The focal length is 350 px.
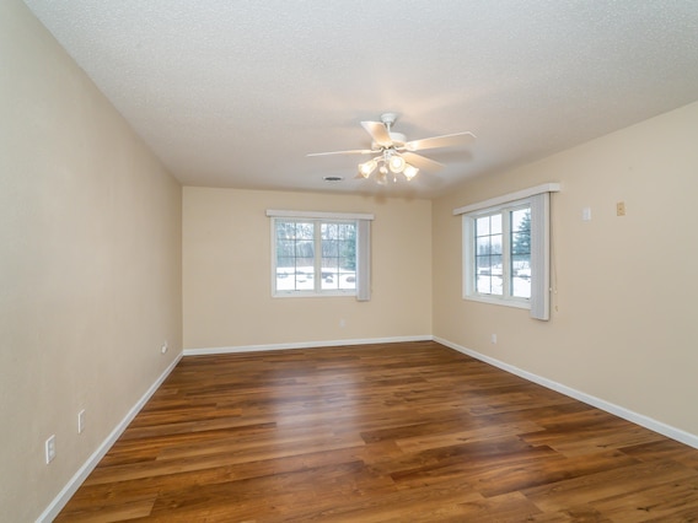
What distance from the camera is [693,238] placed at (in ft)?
7.96

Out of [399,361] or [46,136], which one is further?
[399,361]

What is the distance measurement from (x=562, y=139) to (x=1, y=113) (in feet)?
12.3

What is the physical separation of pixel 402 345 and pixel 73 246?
4.46 metres

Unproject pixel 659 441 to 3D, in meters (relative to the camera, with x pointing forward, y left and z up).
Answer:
(2.49, -2.23, -1.29)

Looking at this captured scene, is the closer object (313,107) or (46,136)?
(46,136)

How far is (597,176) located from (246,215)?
4230mm

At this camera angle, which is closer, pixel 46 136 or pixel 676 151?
pixel 46 136

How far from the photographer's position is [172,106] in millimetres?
2464

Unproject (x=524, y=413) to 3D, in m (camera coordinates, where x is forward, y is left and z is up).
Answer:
(2.97, -1.50, -1.30)

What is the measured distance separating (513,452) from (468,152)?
2614mm

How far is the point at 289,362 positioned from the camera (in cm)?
448

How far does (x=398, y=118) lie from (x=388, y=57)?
790 mm

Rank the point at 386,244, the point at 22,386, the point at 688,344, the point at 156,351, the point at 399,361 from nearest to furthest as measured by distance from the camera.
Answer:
the point at 22,386
the point at 688,344
the point at 156,351
the point at 399,361
the point at 386,244

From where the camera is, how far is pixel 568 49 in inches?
72.1

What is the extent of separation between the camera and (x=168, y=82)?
216 centimetres

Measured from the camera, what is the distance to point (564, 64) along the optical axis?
197cm

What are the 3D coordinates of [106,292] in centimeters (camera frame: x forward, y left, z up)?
(235, 163, -21)

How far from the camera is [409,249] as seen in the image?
5794mm

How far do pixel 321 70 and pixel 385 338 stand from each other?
14.5 ft

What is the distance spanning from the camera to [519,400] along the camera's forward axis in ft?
10.6

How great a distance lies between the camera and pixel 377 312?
5629mm

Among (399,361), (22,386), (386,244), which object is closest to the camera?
(22,386)
